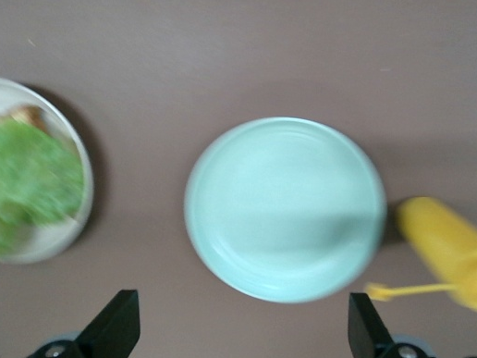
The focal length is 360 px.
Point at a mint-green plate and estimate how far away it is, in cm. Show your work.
Position in the image: (286, 201)
Endpoints: (285, 117), (285, 302)
Size in the image = 302 − 117 = 185 px
Real size ≈ 20.1 cm
Distance from the camera = focal length × real size / size in the image = 360 × 20.1 / 185 = 39.1 cm
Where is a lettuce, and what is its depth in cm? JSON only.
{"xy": [27, 178], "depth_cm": 36.0}
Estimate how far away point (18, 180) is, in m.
0.358
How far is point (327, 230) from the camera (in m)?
0.390
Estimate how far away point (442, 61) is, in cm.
35.4
